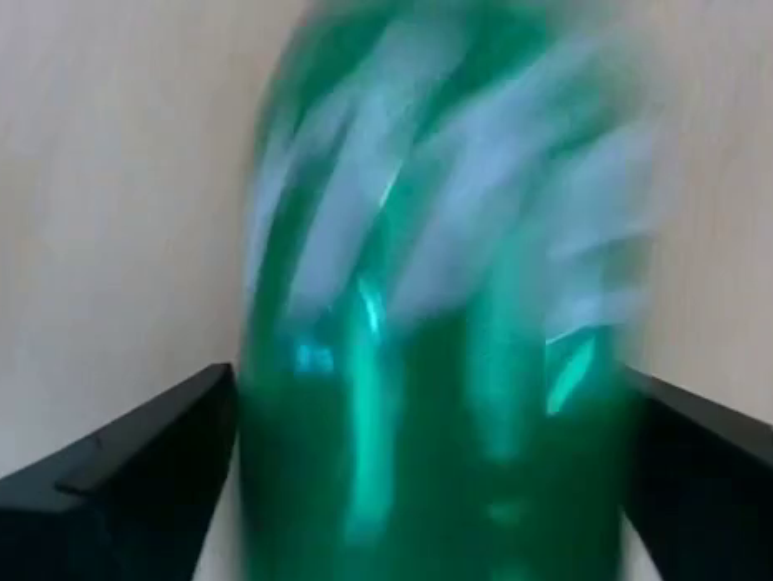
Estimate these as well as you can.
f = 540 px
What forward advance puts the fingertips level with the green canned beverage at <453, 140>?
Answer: 0.4 inches
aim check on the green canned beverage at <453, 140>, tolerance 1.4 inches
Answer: nope
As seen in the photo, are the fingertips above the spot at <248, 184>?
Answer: nope
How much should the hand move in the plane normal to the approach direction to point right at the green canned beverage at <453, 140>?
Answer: 0.3 inches to the right, 1.9 inches up
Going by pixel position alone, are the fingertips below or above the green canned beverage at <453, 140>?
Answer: below
